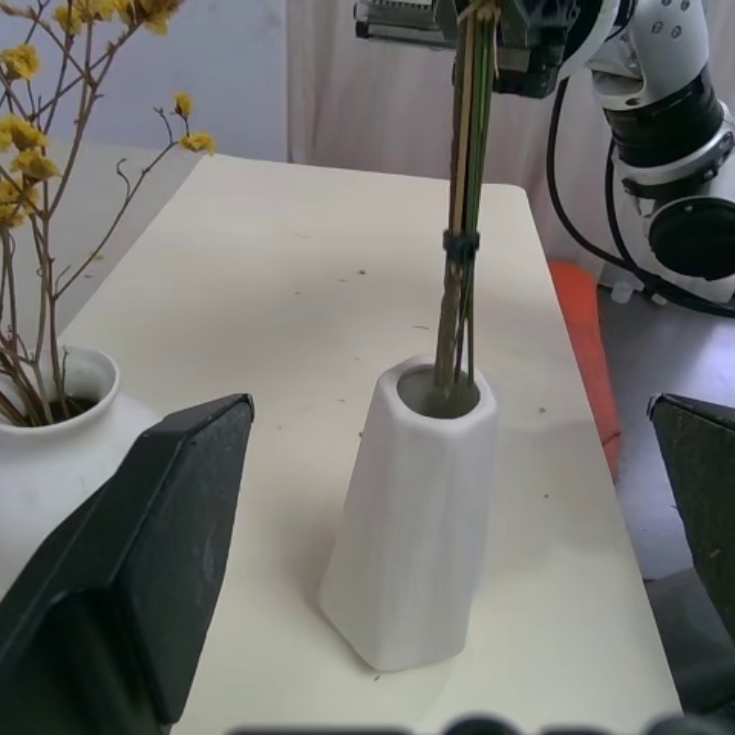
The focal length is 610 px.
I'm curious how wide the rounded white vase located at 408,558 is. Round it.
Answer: I'd estimate 6 cm.
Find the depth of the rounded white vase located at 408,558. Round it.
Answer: About 22 cm from the camera.
